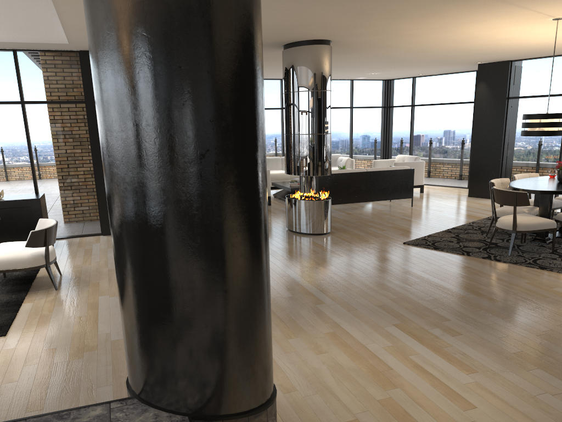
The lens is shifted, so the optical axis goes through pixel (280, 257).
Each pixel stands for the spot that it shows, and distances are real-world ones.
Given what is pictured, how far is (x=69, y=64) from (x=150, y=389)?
6219mm

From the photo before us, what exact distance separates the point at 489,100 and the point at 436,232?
4357 millimetres

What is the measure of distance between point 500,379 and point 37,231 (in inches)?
172

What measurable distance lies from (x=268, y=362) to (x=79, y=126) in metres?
6.18

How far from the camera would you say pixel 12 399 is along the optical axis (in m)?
3.06

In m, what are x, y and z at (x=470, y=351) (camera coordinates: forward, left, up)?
(3.52, -1.38, -0.69)

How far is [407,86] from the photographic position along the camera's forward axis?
12707 millimetres

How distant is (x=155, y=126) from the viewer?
209 centimetres

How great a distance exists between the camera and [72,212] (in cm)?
755

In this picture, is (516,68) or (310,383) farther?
(516,68)

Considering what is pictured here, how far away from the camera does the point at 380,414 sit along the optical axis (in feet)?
9.16

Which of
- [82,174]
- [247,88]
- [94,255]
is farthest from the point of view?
[82,174]

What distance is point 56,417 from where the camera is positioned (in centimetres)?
246

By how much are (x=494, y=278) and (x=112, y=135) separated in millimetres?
4268

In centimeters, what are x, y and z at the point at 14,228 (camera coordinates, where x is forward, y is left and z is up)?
(670, 369, 40)

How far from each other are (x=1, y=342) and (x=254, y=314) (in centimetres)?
265

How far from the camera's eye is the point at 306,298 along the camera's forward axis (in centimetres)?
470

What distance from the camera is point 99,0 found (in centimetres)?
207

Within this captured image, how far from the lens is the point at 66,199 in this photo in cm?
748

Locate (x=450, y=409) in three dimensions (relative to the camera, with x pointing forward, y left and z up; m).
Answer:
(2.83, -0.99, -0.88)

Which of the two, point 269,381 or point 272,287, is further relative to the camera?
point 272,287

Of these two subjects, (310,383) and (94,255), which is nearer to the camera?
(310,383)

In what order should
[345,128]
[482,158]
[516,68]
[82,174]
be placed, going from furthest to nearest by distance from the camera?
[345,128] > [482,158] > [516,68] > [82,174]
